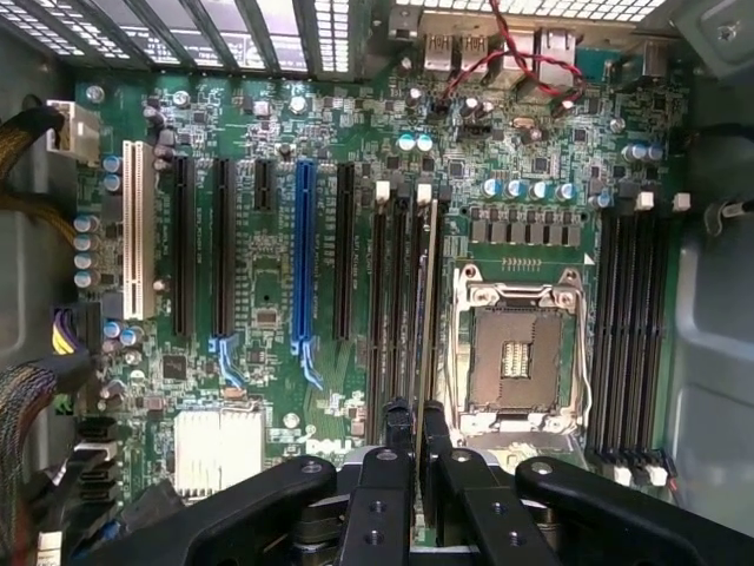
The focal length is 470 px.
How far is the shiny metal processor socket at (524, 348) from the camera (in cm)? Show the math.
Actual span ≈ 7.6 cm
Endpoints: (449, 347), (582, 349)
Apparent span = √((582 − 449)² + (349 − 347)²) = 133 px
Distance from the camera = focal length × actual span ÷ apparent span = 470 × 7.6 ÷ 133 = 26.9 cm
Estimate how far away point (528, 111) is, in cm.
24.5
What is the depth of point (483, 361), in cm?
25.2
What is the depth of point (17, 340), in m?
0.203
